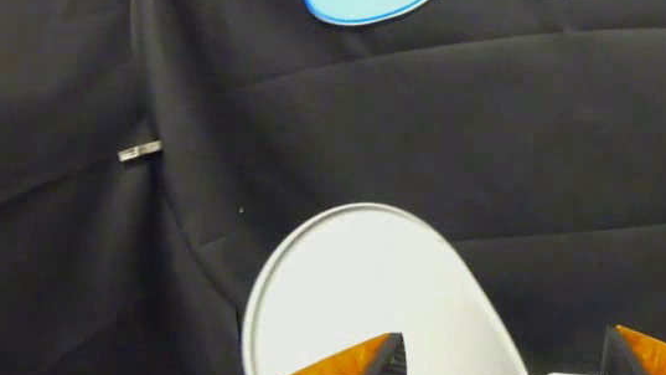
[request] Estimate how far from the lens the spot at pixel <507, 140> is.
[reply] It's roughly 62.5 centimeters from the lens.
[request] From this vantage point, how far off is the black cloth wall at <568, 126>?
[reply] It's 55.6 centimeters away.
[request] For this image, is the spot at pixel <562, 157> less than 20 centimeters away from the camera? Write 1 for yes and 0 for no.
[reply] 0
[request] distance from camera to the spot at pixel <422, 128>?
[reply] Looks like 69.9 centimeters.
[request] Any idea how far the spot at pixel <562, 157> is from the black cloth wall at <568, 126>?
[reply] Close to 6.4 centimeters.
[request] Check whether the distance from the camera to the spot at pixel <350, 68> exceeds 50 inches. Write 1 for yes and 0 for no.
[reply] 0
